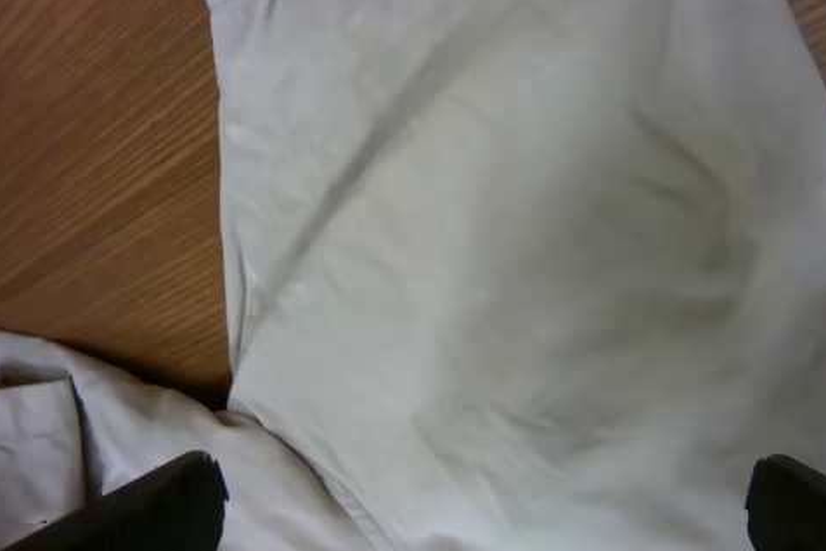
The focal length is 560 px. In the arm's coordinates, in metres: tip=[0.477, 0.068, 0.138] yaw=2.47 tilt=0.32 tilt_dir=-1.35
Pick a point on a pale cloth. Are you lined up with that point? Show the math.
Pale cloth: pixel (565, 314)
Going straight down, the gripper lands at: (574, 285)
Gap right in the picture ≈ -0.003 m
Gap up in the picture ≈ -0.012 m
Picture right, in the arm's axes = (cos(yaw), sin(yaw)) = (cos(2.47), sin(2.47)) = (-0.783, 0.622)
Picture up, in the arm's axes = (-sin(yaw), cos(yaw)) = (-0.622, -0.783)
Move = gap right · picture right + gap up · picture up = -0.003 · (-0.783, 0.622) + (-0.012) · (-0.622, -0.783) = (0.010, 0.008) m
Target = tip + move = (0.477, 0.068) + (0.010, 0.008) = (0.487, 0.076) m
Length of the move = √(0.010² + 0.008²) = 0.013 m
Lined up (within 0.02 m)? 0.013 < 0.02, so yes
